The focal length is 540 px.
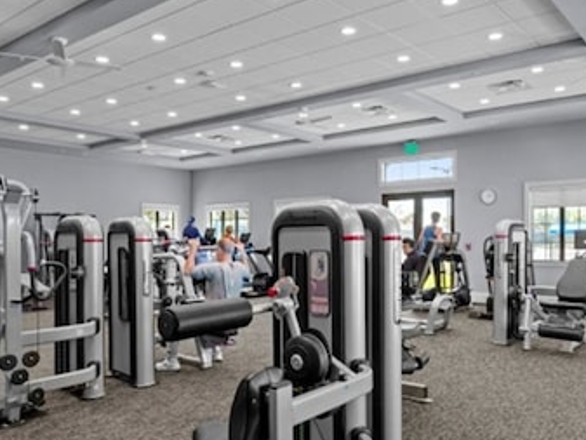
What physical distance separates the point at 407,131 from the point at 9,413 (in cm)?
835

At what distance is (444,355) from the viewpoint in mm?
5673

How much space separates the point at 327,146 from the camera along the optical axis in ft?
39.4

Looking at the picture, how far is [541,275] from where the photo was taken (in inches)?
378

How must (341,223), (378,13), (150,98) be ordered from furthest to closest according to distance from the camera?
(150,98)
(378,13)
(341,223)

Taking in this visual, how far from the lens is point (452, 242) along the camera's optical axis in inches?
276

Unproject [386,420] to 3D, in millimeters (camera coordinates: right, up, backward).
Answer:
(516, -1094, -2885)

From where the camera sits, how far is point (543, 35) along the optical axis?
5.91m

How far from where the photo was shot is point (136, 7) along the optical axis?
5.20 meters

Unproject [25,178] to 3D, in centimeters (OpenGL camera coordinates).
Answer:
(-593, 90, -1246)

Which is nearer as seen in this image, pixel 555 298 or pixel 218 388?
pixel 218 388

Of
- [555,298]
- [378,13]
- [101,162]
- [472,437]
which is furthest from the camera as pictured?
[101,162]

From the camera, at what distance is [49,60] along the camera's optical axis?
6.23m

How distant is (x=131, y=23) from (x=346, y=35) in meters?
2.23

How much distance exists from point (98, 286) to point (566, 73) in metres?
6.26

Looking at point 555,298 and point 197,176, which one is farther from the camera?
point 197,176

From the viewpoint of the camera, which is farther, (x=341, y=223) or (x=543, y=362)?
(x=543, y=362)

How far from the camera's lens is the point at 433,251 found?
224 inches

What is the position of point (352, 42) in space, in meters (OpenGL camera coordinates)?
(0.68, 1.98, -6.21)

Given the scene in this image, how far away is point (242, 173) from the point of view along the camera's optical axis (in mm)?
14344

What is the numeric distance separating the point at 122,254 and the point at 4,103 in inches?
215

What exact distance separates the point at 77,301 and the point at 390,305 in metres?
2.89

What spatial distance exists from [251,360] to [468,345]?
2.57 m
